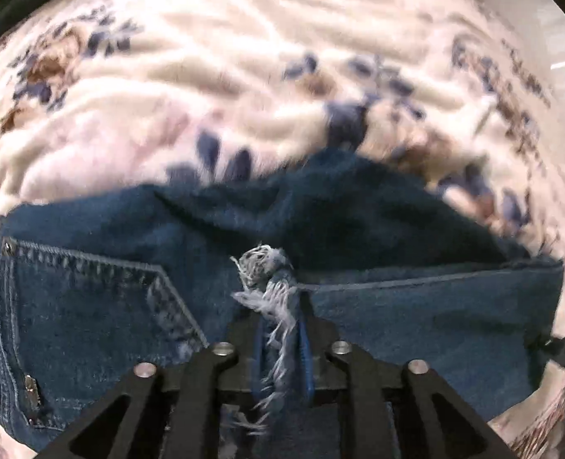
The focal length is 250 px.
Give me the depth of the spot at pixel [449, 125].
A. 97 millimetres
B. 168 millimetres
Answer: B
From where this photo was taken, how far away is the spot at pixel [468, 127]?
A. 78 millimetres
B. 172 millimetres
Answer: B
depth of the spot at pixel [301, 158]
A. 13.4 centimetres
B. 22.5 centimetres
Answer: A
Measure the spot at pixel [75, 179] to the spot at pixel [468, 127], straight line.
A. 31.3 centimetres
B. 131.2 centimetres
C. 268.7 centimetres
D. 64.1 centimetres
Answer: A
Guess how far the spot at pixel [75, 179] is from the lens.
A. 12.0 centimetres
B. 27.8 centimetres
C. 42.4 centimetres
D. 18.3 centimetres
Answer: A
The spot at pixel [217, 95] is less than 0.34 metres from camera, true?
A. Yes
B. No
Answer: A
